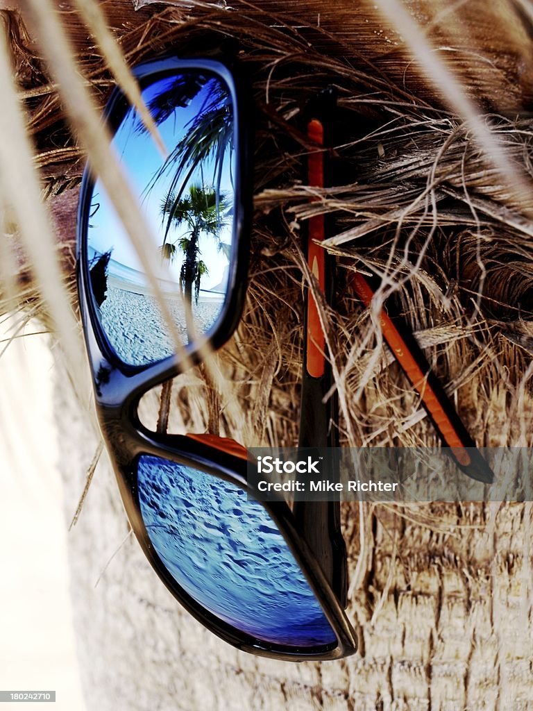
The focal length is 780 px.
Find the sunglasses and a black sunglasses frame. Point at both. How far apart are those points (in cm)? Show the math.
Sunglasses: at (137, 352), depth: about 16.9 cm
Black sunglasses frame: at (191, 450), depth: about 16.0 cm
Offset across the image: about 2.4 cm
Depth offset = 16.9 - 16.0 = 0.9 cm
Total distance = sqrt(offset across the image^2 + depth offset^2) = sqrt(2.4^2 + 0.9^2) = 2.6 cm
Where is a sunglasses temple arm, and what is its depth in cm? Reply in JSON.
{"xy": [318, 404], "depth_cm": 17.0}
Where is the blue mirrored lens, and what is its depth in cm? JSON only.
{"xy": [229, 555], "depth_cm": 17.9}
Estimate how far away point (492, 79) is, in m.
0.16
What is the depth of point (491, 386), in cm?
18.5
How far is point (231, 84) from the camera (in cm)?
14.8
